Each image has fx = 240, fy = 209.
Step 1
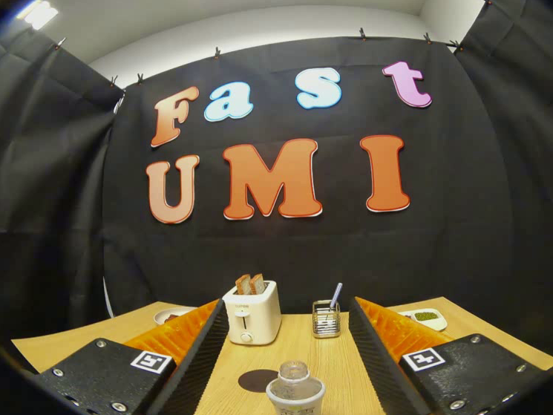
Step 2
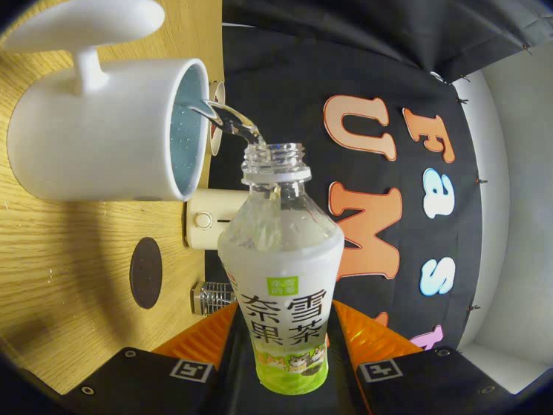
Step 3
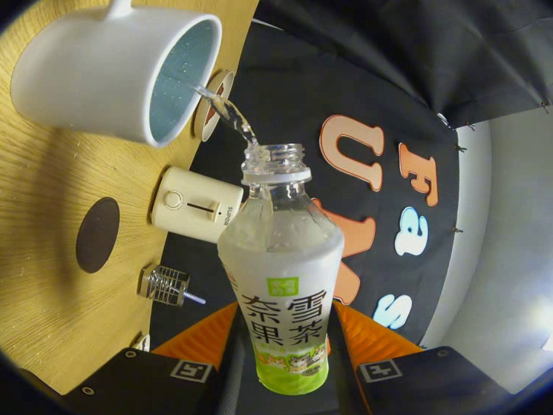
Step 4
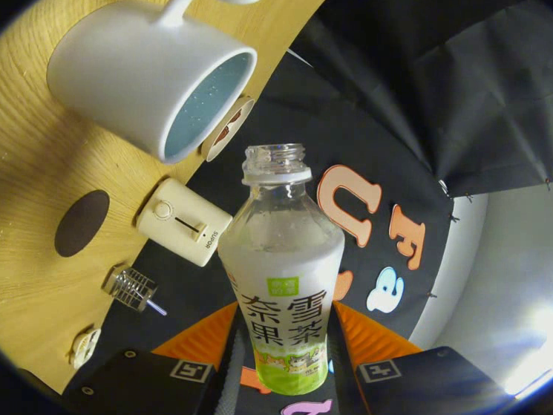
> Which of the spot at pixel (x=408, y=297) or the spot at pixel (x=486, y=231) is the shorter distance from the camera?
The spot at pixel (x=408, y=297)
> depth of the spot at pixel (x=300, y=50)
~34.5 in
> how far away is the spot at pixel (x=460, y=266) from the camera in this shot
~77.5 in
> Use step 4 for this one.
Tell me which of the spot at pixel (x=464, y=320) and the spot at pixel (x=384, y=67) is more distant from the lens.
The spot at pixel (x=464, y=320)
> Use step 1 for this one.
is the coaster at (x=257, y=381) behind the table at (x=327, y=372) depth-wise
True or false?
False
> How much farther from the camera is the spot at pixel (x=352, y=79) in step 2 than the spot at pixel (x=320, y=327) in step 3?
29.9 in
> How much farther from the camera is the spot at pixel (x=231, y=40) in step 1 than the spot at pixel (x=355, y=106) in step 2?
25.6 in
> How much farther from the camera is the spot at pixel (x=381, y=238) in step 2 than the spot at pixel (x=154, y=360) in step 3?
27.7 in
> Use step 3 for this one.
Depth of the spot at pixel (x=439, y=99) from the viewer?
~42.0 in
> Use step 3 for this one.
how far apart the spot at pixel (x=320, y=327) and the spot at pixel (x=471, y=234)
~101.5 in
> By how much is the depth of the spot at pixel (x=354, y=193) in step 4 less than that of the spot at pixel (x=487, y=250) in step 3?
36.1 in
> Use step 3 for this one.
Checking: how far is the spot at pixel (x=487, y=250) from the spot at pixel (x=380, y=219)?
~85.5 in
